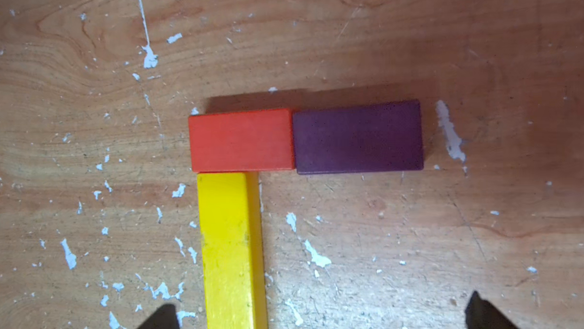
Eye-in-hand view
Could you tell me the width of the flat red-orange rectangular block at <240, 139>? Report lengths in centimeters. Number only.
2.8
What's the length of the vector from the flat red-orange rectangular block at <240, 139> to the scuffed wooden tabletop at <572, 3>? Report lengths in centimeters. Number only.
15.9
